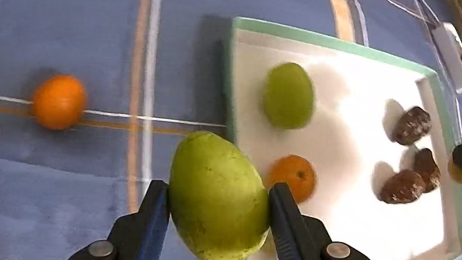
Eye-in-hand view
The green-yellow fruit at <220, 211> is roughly 35 millimetres across.
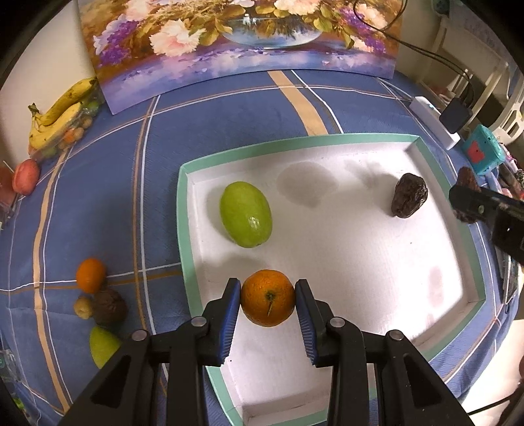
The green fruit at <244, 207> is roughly 35 millimetres across.
